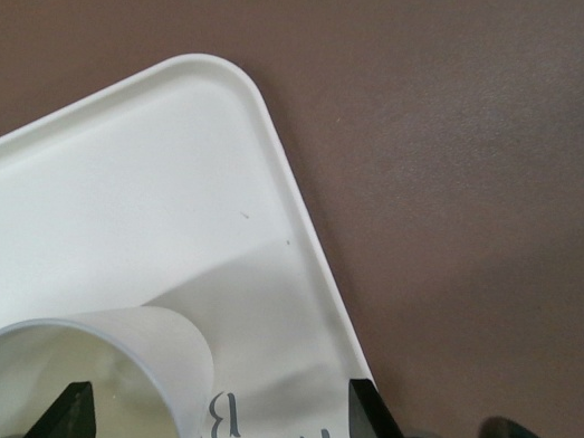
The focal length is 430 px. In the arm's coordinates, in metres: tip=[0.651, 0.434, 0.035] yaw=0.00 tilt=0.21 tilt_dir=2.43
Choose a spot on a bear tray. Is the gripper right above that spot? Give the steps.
Bear tray: at (112, 206)
Where the gripper would land: (221, 387)
Gap right in the picture: about -0.058 m
Gap up in the picture: about 0.072 m
Picture right, in the arm's axes = (cos(yaw), sin(yaw)) = (cos(0.00), sin(0.00)) = (1.000, 0.000)
Picture up, in the arm's axes = (-sin(yaw), cos(yaw)) = (0.000, 1.000)
Move = gap right * picture right + gap up * picture up = -0.058 * (1.000, 0.000) + 0.072 * (0.000, 1.000) = (-0.058, 0.072) m
Target = tip + move = (0.651, 0.434) + (-0.058, 0.072) = (0.593, 0.506) m
Distance to move = sqrt((-0.058)^2 + 0.072^2) = 0.092 m
Lined up (within 0.02 m)? 0.092 >= 0.02, so no
